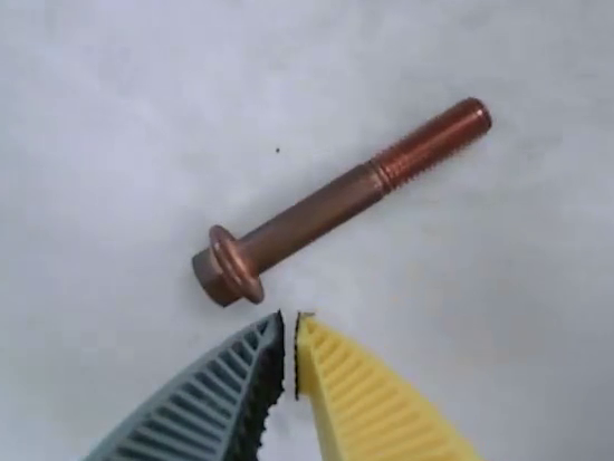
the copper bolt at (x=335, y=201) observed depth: 12 cm
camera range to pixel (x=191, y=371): 11 cm
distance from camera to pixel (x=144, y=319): 13 cm
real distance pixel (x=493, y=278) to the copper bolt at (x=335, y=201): 5 cm
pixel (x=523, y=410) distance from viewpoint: 14 cm
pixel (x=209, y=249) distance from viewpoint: 12 cm
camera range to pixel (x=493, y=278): 13 cm
